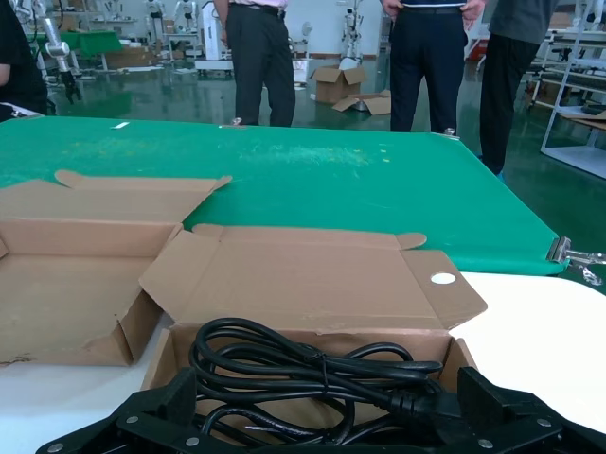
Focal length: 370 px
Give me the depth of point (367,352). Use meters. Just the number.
0.275
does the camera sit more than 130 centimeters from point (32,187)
No.
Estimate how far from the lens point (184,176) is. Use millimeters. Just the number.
675
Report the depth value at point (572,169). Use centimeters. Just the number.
247.6
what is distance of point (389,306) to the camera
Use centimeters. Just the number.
34.7
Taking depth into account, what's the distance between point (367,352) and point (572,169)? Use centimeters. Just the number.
286.0
